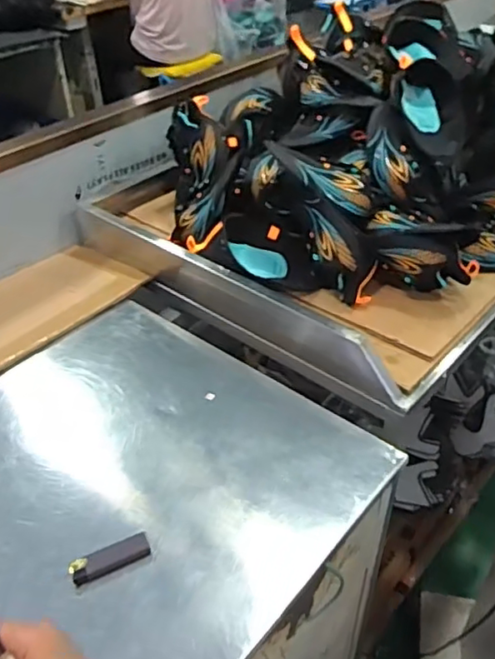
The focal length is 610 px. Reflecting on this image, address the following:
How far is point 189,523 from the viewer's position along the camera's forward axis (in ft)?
2.09

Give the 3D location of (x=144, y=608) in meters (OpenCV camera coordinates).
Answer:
(-0.096, 0.260, 0.561)

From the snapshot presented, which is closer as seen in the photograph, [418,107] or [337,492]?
[337,492]

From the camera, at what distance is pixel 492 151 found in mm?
1071

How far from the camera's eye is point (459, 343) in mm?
828

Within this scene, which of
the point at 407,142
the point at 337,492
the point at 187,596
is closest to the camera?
the point at 187,596

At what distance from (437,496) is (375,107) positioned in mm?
928

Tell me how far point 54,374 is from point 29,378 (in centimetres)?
3.2

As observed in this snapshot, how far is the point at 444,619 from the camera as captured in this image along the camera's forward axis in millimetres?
1277

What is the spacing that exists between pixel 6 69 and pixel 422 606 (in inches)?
95.07

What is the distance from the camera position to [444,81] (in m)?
1.03

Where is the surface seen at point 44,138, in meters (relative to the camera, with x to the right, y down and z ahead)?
(-0.355, -0.333, 1.061)

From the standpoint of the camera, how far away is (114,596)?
579mm

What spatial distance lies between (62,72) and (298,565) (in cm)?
260.5

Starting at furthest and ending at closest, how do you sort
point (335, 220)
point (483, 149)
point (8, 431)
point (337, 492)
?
point (483, 149) → point (335, 220) → point (8, 431) → point (337, 492)

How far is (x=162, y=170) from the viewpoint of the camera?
119.0cm

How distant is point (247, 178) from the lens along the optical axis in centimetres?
99.7

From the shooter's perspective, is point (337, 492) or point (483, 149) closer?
point (337, 492)

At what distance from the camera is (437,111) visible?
1.04 metres

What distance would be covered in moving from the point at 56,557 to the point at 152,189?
0.75m

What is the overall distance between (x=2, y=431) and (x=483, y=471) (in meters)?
1.29

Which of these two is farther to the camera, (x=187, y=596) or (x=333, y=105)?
(x=333, y=105)

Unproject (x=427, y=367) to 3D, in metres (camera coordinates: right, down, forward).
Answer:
(0.234, 0.050, 0.791)
